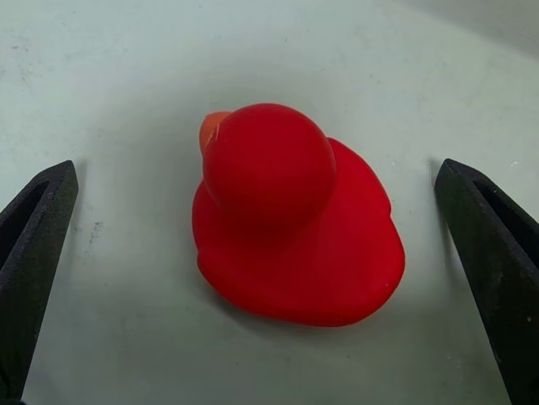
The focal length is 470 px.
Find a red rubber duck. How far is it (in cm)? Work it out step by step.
Pixel: (295, 234)
Opposite edges: (193, 204), (394, 225)
Span in the image = √((394 − 193)² + (225 − 204)²) = 202 px
Actual span ≈ 4.5 cm
Distance = focal length × actual span ÷ span in the image = 470 × 4.5 ÷ 202 = 10.5 cm
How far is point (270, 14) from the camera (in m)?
0.153
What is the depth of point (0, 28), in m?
0.158
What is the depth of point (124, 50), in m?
0.152
